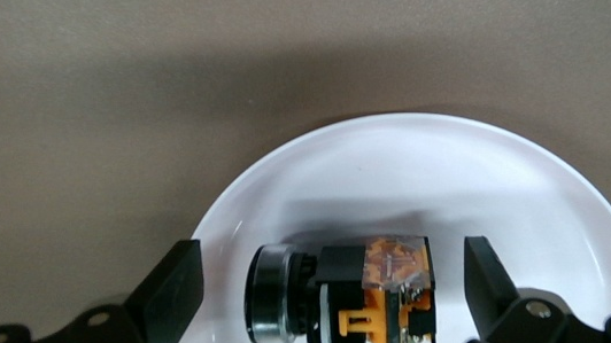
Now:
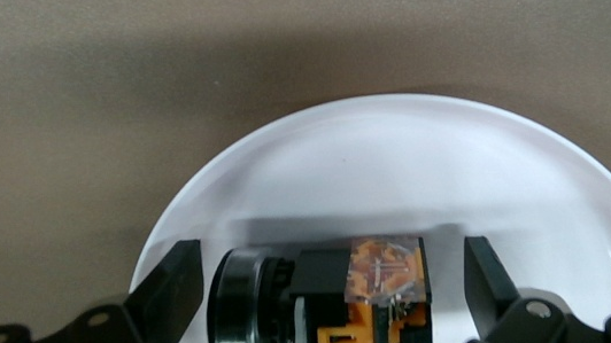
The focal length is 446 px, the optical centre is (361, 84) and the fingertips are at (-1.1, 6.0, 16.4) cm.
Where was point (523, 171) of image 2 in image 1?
[514, 179]
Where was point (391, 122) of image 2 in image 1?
[400, 136]
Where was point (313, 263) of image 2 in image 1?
[333, 257]
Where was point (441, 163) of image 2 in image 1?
[444, 171]
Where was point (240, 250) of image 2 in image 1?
[270, 246]
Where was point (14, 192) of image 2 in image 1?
[72, 193]
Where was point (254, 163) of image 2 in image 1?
[283, 171]
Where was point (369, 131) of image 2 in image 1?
[382, 144]
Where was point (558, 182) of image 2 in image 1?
[544, 189]
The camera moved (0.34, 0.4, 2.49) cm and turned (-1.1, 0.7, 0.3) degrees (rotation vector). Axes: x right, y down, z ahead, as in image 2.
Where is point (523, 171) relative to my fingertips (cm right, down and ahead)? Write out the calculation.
Same point in image 1: (514, 179)
Lens distortion: small
With the camera's turn undone = (514, 179) rotated by (1.1, -0.7, -0.3) degrees = (508, 169)
Disparity in x = 508 - 523 = -15 px
Pixels from centre = 508 - 361 = 147 px
Depth = (focal length * move right - pixels from centre * move ahead) / disparity = (446 * 0.34 - 147 * 2.49) / (-15) = (151.64 - 366.03) / (-15) = -214.39 / (-15) = 14.3 cm
Right of the camera = (x - centre x) * depth / focal length = (523 - 361) * 14.3 / 446 = 5.2 cm
Down from the camera = (y - centre y) * depth / focal length = (171 - 84) * 14.3 / 446 = 2.8 cm
From the fingertips = (right, down, depth) - fingertips = (5.2, 2.8, 14.3) - (-1.1, 6.0, 16.4) = (6.3, -3.2, -2.1) cm
If I closed now, would that point be between the fingertips? no
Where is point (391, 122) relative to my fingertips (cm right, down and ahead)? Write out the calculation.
Same point in image 1: (400, 136)
Lens distortion: small
With the camera's turn undone = (400, 136) rotated by (1.1, -0.7, -0.3) degrees = (395, 127)
Disparity in y = 127 - 122 = 5 px, too small to triangulate
Depth by eye ~ 14.6 cm
Right of the camera = (x - centre x) * depth / focal length = (391 - 361) * 14.6 / 446 = 1.0 cm
Down from the camera = (y - centre y) * depth / focal length = (122 - 84) * 14.6 / 446 = 1.2 cm
From the fingertips = (right, down, depth) - fingertips = (1.0, 1.2, 14.6) - (-1.1, 6.0, 16.4) = (2.1, -4.8, -1.8) cm
If I closed now, would that point be between the fingertips? no
